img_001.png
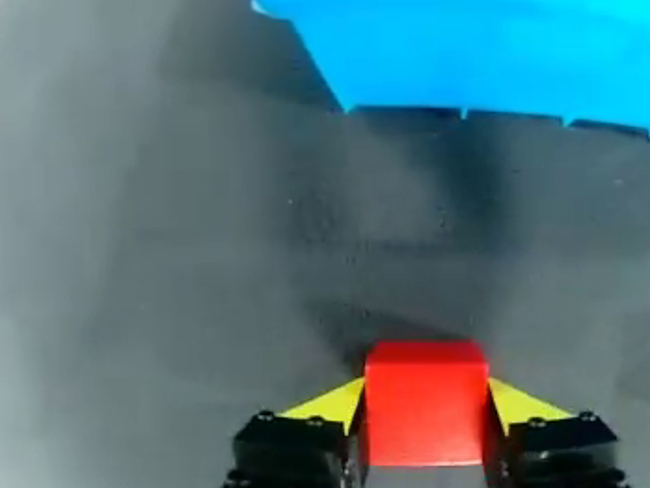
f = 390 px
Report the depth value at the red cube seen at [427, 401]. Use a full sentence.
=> The z-distance from the camera to the red cube seen at [427, 401] is 9.2 centimeters.
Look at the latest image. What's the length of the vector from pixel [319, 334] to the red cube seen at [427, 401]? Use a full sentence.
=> The segment joining pixel [319, 334] and the red cube seen at [427, 401] has a length of 4.2 centimeters.
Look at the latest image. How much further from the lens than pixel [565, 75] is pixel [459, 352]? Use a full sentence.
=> Depth-wise, pixel [459, 352] exceeds pixel [565, 75] by 2.4 centimeters.
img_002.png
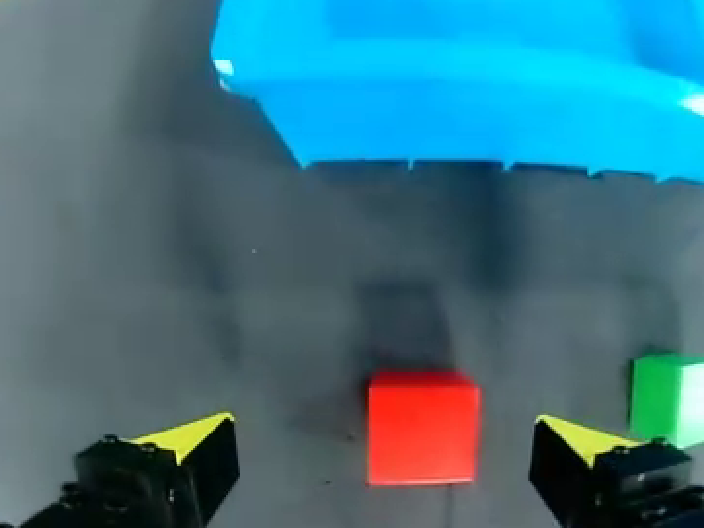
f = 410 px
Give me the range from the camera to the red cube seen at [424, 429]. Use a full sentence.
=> From the lens, the red cube seen at [424, 429] is about 10.3 centimeters away.
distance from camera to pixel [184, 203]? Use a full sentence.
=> The z-distance from the camera to pixel [184, 203] is 14.6 centimeters.
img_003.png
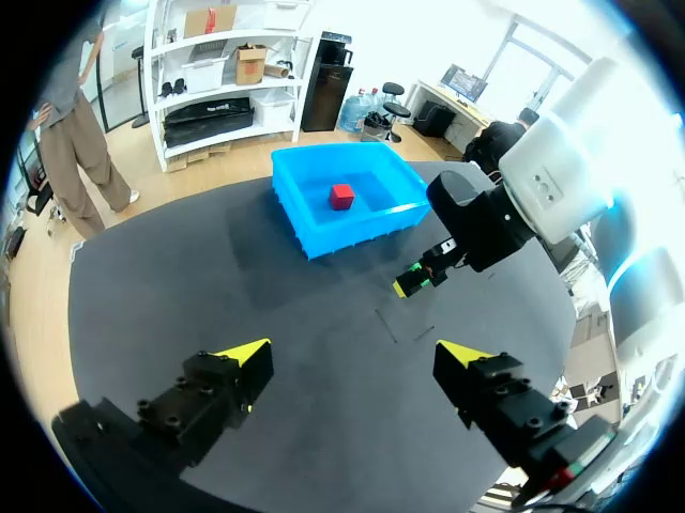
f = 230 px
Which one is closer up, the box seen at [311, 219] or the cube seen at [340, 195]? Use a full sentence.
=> Between the box seen at [311, 219] and the cube seen at [340, 195], the lens is nearest to the box.
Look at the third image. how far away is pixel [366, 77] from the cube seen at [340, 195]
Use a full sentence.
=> A string stretched from the cube seen at [340, 195] to pixel [366, 77] would measure 211.8 centimeters.
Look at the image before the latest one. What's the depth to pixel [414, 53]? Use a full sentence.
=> Seen from the camera, pixel [414, 53] lies at a depth of 6.9 centimeters.
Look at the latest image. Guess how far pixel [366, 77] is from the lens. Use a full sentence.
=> Pixel [366, 77] appears at a camera distance of 162.8 centimeters.
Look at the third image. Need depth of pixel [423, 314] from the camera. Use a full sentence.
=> The camera is separated from pixel [423, 314] by 30.5 centimeters.
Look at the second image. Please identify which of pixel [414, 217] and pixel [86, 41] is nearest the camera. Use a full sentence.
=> The nearer to the camera, of pixel [414, 217] and pixel [86, 41], is pixel [414, 217].
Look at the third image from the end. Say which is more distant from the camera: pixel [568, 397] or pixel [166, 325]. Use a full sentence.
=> Of pixel [568, 397] and pixel [166, 325], the more remote from the camera is pixel [166, 325].
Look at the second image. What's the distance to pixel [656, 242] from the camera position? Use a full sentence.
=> The picture puts pixel [656, 242] at a depth of 12.8 centimeters.
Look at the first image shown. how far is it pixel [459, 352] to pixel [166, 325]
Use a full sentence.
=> Going straight from pixel [459, 352] to pixel [166, 325] covers 10.4 centimeters.
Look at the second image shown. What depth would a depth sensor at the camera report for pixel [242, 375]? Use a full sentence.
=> The z-distance from the camera to pixel [242, 375] is 13.6 centimeters.
